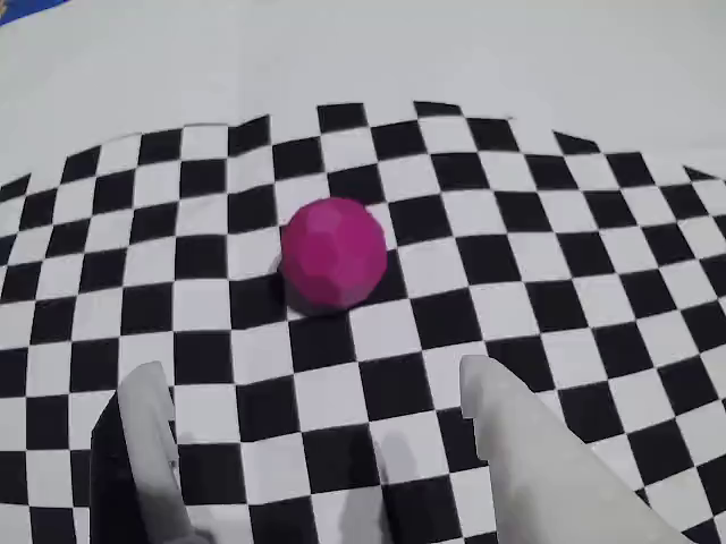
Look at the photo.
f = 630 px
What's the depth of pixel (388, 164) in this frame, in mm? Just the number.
235
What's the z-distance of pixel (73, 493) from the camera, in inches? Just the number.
6.2
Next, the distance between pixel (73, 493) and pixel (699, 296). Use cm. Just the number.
23.2
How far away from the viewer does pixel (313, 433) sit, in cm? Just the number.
17.6
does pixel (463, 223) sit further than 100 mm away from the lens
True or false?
true
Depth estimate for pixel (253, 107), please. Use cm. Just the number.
25.9
